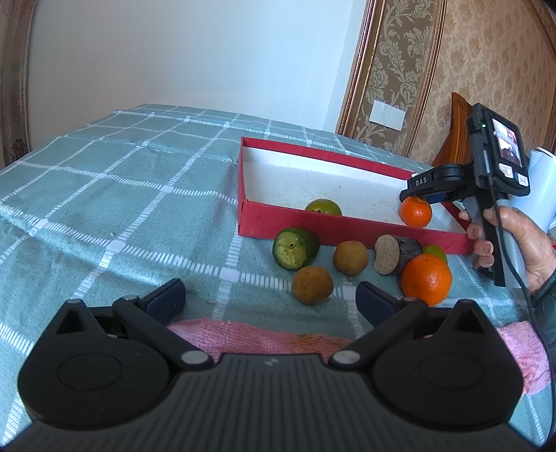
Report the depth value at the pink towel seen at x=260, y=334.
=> about 12.7 centimetres
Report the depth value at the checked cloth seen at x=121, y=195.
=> about 23.2 centimetres
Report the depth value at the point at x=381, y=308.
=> about 10.5 centimetres
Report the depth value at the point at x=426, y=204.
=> about 29.1 centimetres
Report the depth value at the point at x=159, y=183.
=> about 26.5 centimetres
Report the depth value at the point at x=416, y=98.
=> about 88.1 centimetres
